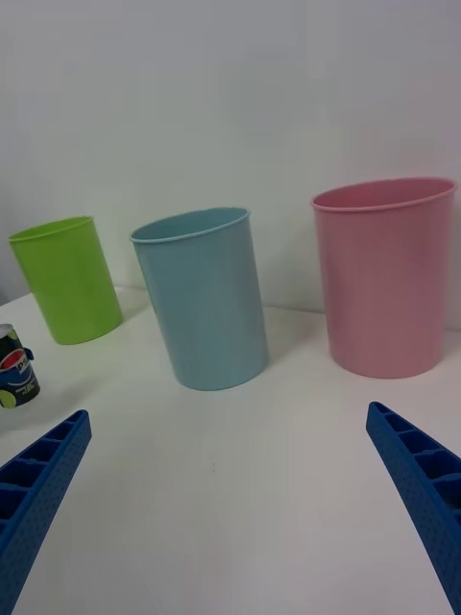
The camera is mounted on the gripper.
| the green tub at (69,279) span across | 14.6 centimeters |
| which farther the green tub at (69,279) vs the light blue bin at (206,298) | the green tub |
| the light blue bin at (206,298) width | 13.8 centimeters |
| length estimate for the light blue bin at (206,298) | 26.3 centimeters |
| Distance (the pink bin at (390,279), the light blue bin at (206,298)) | 20.3 centimeters |
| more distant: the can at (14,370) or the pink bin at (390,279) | the can |
